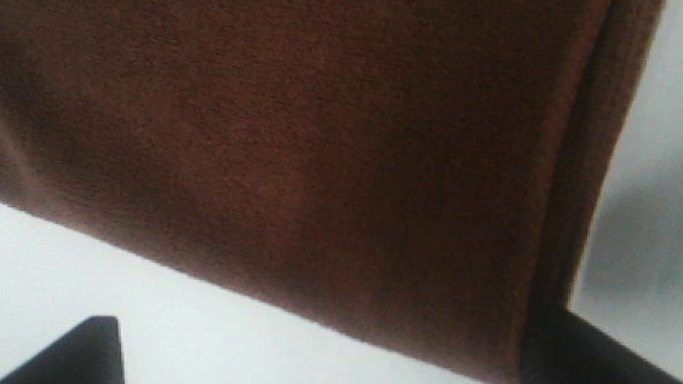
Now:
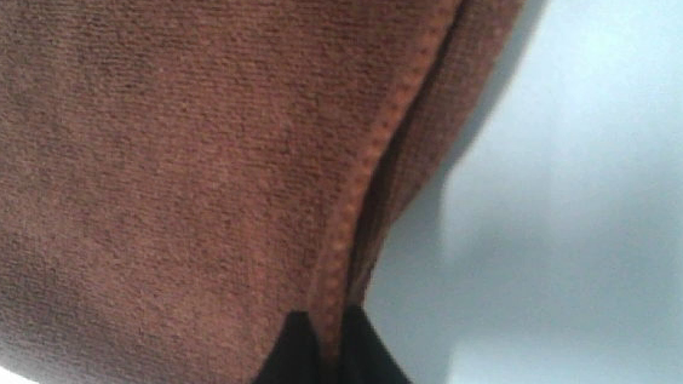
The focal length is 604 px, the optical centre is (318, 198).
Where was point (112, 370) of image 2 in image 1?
[197, 239]
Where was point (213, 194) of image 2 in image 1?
[309, 80]
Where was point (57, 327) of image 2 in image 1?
[148, 201]
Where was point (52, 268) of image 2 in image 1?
[147, 148]
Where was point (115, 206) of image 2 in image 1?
[211, 92]
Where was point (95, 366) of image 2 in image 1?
[181, 235]
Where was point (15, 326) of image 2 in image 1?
[108, 199]
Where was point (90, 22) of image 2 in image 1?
out of view
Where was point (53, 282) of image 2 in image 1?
[147, 161]
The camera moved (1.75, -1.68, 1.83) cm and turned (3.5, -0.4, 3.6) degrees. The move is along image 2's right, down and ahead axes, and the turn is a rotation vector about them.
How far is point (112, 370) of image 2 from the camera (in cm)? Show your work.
Match in image 1: (197, 239)
Lens distortion: small
With the camera's turn undone = (197, 239) rotated by (-3.5, 0.4, -3.6) degrees = (205, 284)
Disparity in x = 205 - 112 = 93 px
Pixels from centre = 205 - 318 = -113 px
Depth = (focal length × move right - pixels from centre × move ahead) / disparity = (604 × 1.75 - (-113) × 1.83) / 93 = (1057 - (-206.79)) / 93 = 1263.79 / 93 = 13.6 cm
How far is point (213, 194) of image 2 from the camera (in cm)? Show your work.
Match in image 1: (309, 80)
Lens distortion: small
With the camera's turn undone = (309, 80) rotated by (-3.5, 0.4, -3.6) degrees = (307, 119)
Disparity in x = 307 - 213 = 94 px
Pixels from centre = 307 - 318 = -11 px
Depth = (focal length × move right - pixels from centre × move ahead) / disparity = (604 × 1.75 - (-11) × 1.83) / 94 = (1057 - (-20.13)) / 94 = 1077.13 / 94 = 11.5 cm
